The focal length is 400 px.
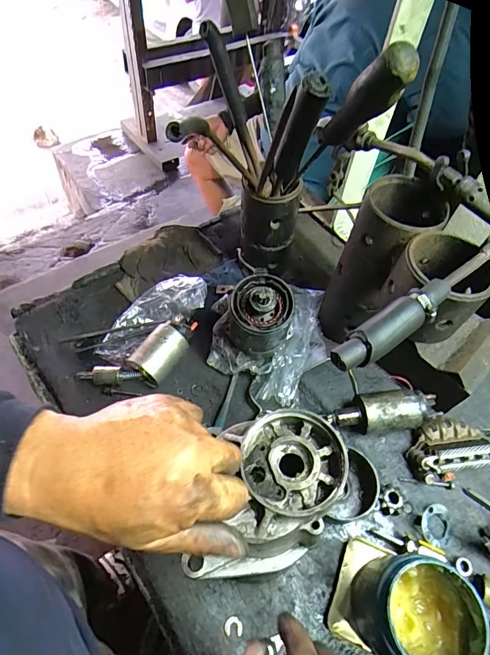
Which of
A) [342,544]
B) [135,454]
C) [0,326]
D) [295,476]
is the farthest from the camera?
[0,326]

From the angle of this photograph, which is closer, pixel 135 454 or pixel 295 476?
pixel 135 454

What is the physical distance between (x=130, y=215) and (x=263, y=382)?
2008 millimetres

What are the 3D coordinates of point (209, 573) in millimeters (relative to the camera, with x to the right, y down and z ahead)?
(-29, 201, 325)

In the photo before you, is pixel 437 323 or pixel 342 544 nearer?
pixel 437 323

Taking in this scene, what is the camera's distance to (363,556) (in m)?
0.442

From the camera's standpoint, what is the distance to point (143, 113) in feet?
8.200

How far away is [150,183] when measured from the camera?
2.492 metres

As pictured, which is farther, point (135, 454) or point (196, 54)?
point (196, 54)

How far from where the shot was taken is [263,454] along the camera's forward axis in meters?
0.309

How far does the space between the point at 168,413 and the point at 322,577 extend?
1.019 feet

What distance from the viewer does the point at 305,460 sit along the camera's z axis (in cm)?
31.3

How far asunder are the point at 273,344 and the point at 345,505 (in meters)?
0.210

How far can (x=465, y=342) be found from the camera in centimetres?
51.2

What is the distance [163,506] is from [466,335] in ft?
1.507

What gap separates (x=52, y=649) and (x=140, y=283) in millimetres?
475

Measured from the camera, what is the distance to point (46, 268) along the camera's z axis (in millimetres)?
2004

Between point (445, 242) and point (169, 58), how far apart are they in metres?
2.359

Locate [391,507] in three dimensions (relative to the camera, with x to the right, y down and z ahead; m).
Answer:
(0.168, 0.207, 0.457)

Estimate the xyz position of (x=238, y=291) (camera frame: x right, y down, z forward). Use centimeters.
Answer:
(-0.8, -4.5, 48.5)

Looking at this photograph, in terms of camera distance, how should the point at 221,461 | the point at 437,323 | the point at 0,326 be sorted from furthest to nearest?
the point at 0,326
the point at 437,323
the point at 221,461

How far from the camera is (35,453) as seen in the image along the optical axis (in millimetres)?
229

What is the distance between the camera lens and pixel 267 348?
0.527m
